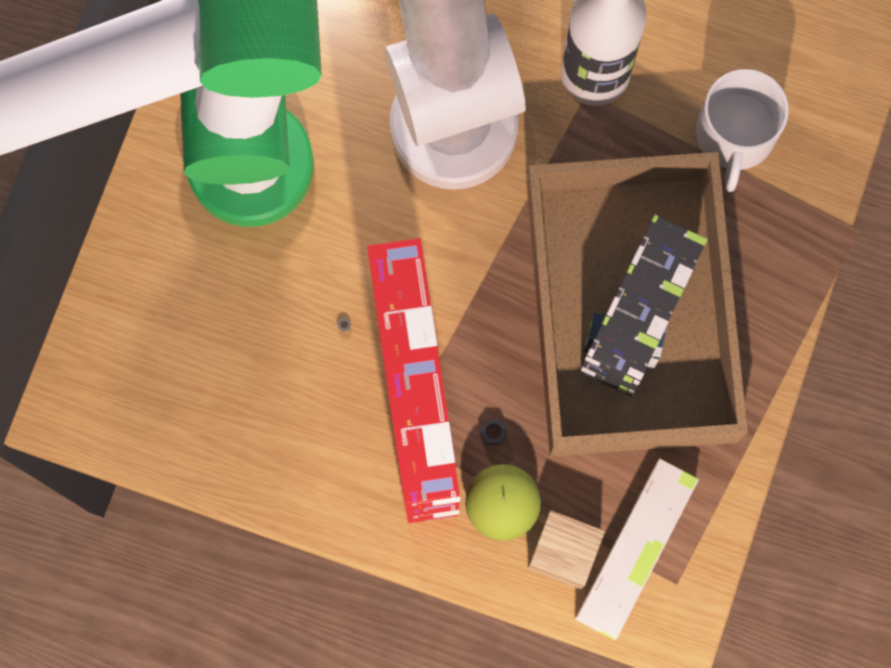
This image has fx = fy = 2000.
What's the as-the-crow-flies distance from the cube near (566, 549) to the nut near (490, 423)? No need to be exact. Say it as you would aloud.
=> Sixteen centimetres
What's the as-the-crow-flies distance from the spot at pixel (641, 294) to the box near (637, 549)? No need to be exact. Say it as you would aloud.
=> Twenty-six centimetres
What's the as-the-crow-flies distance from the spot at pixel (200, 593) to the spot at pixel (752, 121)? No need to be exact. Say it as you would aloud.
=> One hundred six centimetres
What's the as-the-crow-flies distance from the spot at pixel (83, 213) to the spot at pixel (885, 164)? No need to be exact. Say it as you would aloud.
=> One hundred twenty-seven centimetres
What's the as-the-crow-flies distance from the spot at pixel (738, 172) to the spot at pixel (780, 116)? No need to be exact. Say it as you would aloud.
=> Nine centimetres
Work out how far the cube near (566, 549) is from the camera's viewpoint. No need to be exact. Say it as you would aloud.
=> Two hundred five centimetres
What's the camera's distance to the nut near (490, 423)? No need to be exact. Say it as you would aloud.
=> Two hundred twelve centimetres
